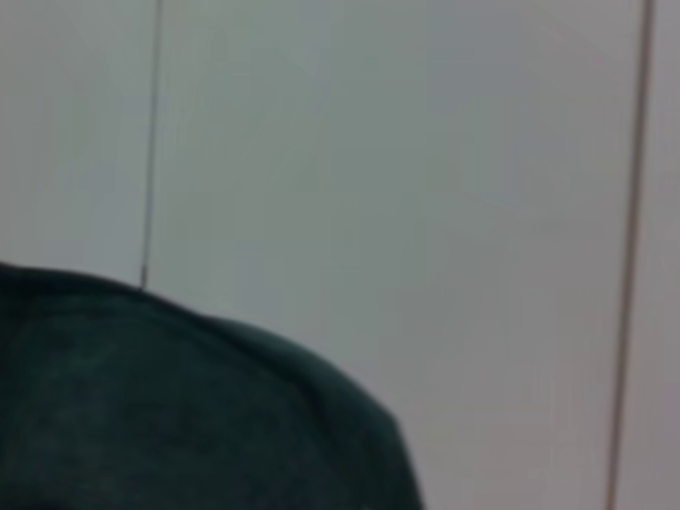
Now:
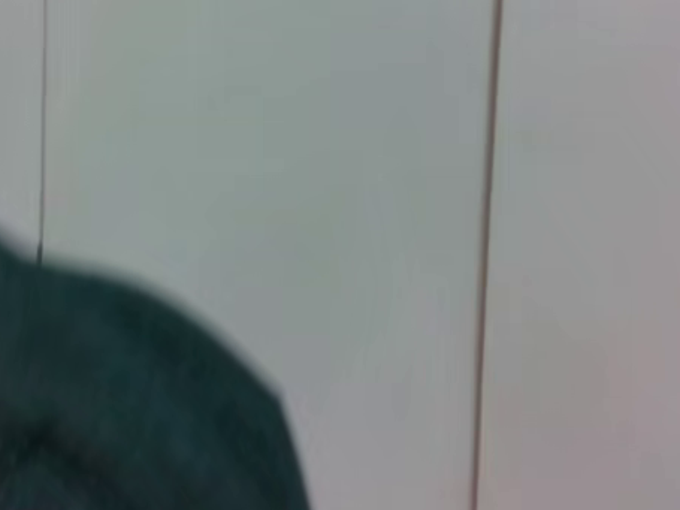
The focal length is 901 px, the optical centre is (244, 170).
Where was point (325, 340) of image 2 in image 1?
[448, 383]
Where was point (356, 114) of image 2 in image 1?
[495, 145]
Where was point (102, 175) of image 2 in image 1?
[219, 192]
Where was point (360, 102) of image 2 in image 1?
[501, 133]
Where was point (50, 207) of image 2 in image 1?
[164, 220]
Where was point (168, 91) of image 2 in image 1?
[291, 111]
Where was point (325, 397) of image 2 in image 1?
[445, 443]
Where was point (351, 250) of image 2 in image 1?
[483, 290]
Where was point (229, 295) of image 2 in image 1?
[346, 326]
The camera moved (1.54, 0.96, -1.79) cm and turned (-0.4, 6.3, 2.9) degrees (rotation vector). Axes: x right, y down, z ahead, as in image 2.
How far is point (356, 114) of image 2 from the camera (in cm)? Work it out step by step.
Match in image 1: (495, 145)
Lens distortion: small
Corrected for the turn = (495, 145) rotated by (0.4, -6.3, -2.9) degrees = (389, 129)
Disparity in x = 389 - 356 = 33 px
Pixels from centre = 389 - 244 = 145 px
Depth = (focal length × move right - pixels from centre × move ahead) / disparity = (901 × 1.54 - 145 × (-1.79)) / 33 = (1387.54 - (-259.55)) / 33 = 1647.09 / 33 = 49.9 cm
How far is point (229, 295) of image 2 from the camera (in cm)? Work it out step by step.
Match in image 1: (346, 326)
Lens distortion: small
Corrected for the turn = (346, 326) rotated by (0.4, -6.3, -2.9) degrees = (254, 316)
Disparity in x = 254 - 229 = 25 px
Pixels from centre = 254 - 244 = 10 px
Depth = (focal length × move right - pixels from centre × move ahead) / disparity = (901 × 1.54 - 10 × (-1.79)) / 25 = (1387.54 - (-17.9)) / 25 = 1405.44 / 25 = 56.2 cm
